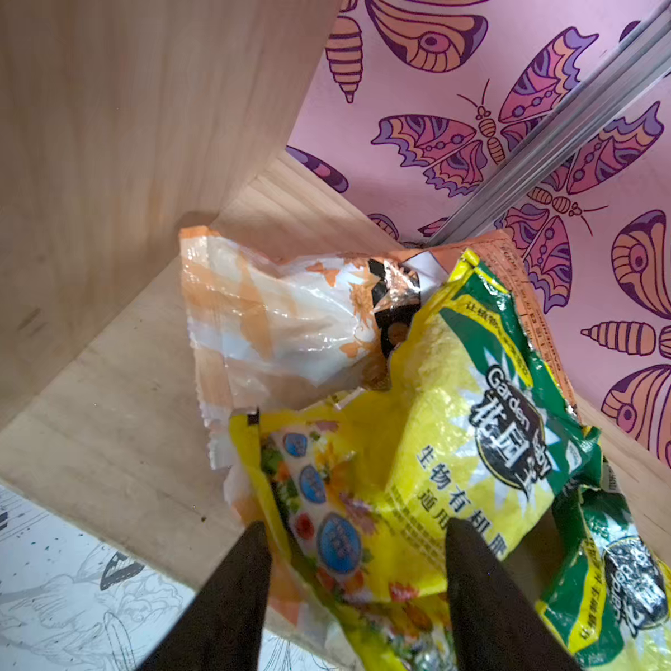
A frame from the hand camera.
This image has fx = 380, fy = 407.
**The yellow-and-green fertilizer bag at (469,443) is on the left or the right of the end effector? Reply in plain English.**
Relative to the gripper, the yellow-and-green fertilizer bag at (469,443) is on the right.

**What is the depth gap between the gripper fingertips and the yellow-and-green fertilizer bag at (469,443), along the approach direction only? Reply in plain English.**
Projected onto the approach axis, the distance from the fingertips to the yellow-and-green fertilizer bag at (469,443) comes to 0.038m.

